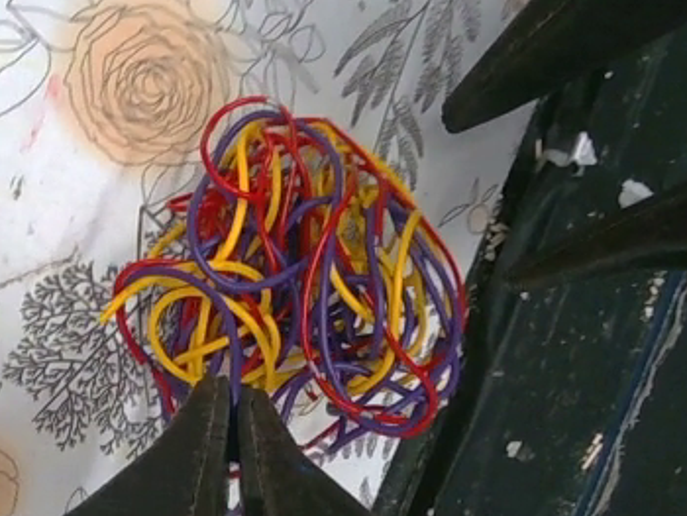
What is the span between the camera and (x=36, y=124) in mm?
166

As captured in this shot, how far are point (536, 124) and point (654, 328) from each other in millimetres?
87

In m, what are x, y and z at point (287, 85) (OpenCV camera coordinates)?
(-0.014, -0.043, 0.196)

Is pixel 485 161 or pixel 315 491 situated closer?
pixel 315 491

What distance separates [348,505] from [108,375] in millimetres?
112

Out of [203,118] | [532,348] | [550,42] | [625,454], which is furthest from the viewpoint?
[625,454]

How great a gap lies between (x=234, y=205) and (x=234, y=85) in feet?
0.110

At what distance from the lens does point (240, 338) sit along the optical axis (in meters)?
0.171

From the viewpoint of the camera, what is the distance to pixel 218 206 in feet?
0.579

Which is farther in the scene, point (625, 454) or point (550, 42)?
point (625, 454)

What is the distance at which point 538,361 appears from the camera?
0.847 ft

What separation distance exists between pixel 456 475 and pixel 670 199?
13.4cm

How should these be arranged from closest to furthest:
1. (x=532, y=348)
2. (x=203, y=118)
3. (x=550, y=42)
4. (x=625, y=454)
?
(x=550, y=42)
(x=203, y=118)
(x=532, y=348)
(x=625, y=454)

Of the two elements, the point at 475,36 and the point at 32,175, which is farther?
the point at 475,36

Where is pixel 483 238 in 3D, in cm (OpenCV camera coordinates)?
(4.3, -0.6, 24.8)

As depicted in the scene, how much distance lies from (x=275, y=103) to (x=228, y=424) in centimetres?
10.1

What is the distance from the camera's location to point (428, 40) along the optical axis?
0.215m

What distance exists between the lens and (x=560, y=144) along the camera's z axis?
0.252 metres

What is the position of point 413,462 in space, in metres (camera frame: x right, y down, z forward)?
(0.022, 0.065, 0.248)

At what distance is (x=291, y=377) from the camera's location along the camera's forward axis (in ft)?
0.602

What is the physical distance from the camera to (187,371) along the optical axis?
0.176 meters

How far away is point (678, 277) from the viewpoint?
0.281m
